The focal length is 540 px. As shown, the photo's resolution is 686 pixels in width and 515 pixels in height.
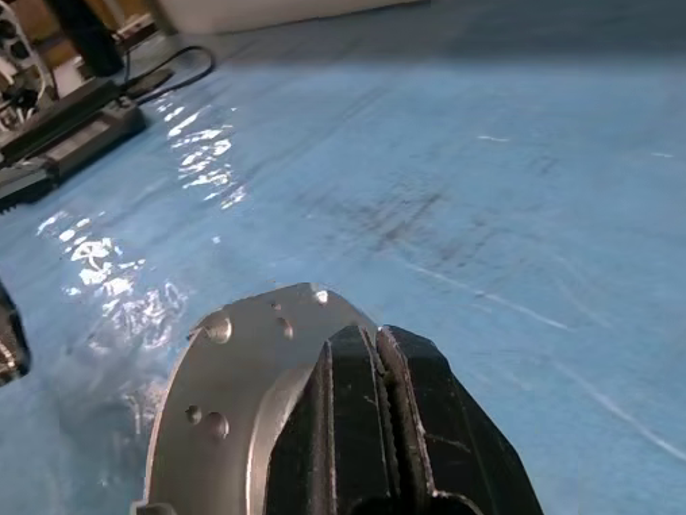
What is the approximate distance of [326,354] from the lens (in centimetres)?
8.1

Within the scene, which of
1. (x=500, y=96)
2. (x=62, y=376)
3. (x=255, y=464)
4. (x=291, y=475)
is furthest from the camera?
(x=500, y=96)

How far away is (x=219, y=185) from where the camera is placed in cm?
45.8

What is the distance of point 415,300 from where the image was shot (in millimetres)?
260

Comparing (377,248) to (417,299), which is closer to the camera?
(417,299)

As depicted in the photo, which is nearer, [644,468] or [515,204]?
[644,468]

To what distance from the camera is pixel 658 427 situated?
0.561ft

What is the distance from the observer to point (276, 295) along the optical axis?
11.6 centimetres

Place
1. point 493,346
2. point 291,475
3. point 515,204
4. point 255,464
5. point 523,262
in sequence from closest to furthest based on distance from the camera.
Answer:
1. point 291,475
2. point 255,464
3. point 493,346
4. point 523,262
5. point 515,204

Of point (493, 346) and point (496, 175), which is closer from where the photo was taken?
point (493, 346)

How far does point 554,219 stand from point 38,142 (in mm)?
700

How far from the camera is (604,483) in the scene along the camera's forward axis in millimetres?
164

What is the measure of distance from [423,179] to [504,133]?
0.060m

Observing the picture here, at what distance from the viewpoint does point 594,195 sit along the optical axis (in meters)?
0.270

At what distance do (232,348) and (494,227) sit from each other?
0.670 ft

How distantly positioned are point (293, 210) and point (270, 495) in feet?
1.058

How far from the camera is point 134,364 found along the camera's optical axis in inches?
12.09

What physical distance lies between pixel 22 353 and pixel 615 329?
7.90 inches

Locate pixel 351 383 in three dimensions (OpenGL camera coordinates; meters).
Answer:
(0.001, -0.018, -0.074)

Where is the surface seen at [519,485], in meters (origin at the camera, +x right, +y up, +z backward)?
(0.021, -0.028, -0.064)

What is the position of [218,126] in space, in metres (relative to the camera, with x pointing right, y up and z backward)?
(-0.136, 0.142, -0.579)

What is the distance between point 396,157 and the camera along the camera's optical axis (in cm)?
37.9

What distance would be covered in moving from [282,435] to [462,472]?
0.079 feet
